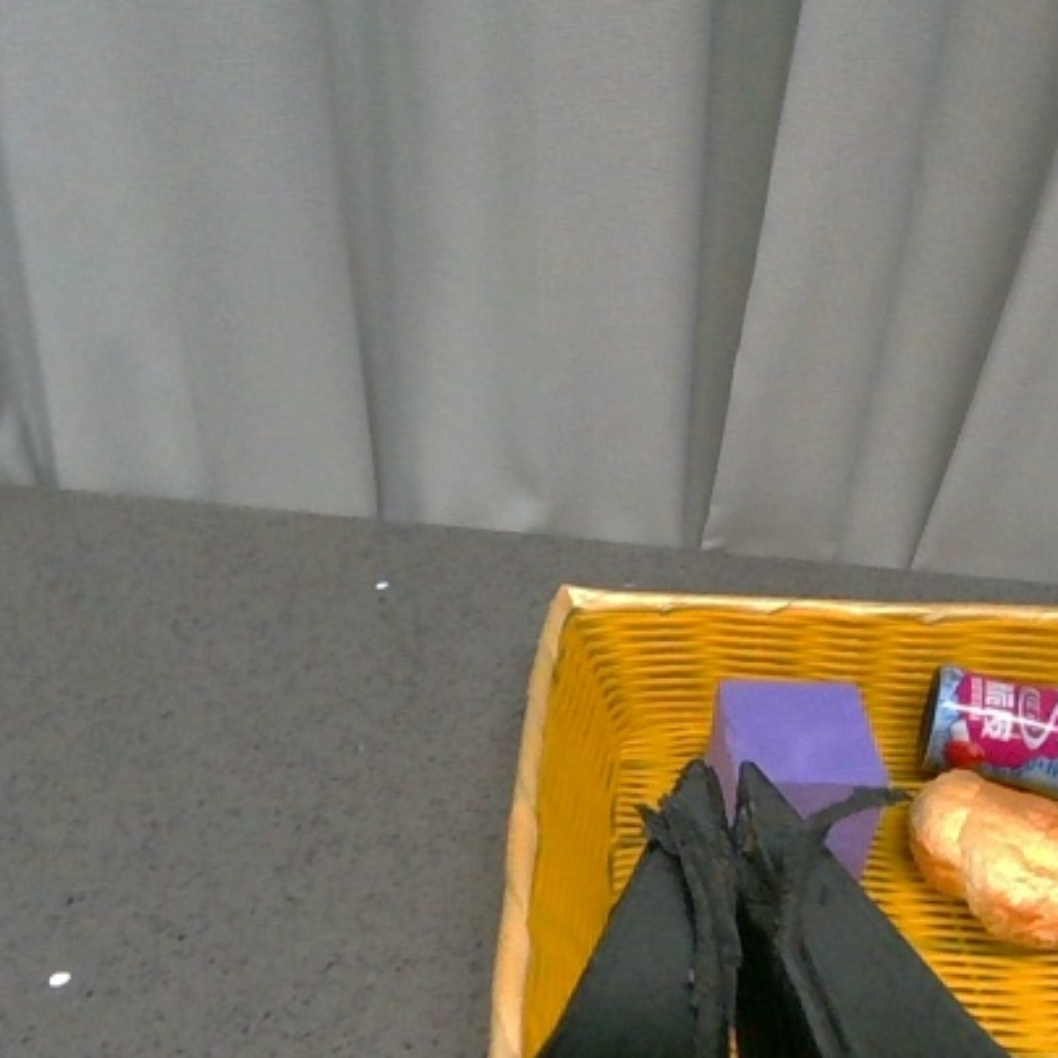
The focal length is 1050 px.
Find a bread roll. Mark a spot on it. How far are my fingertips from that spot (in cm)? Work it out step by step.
Where the fingertips would meet: pixel (715, 793), depth ≈ 10.2 cm
Bread roll: pixel (1048, 870), depth ≈ 37.6 cm
Ahead = object depth - fingertip depth = 37.6 - 10.2 = 27.4 cm
Right of the fingertips ≈ 14.8 cm
Down from the fingertips ≈ 7.8 cm
Straight-line distance = √(ahead² + right² + down²) = √(27.4² + 14.8² + 7.8²) = 32.1 cm
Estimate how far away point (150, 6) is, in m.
0.486
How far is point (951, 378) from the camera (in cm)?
56.5
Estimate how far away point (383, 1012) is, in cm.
37.8
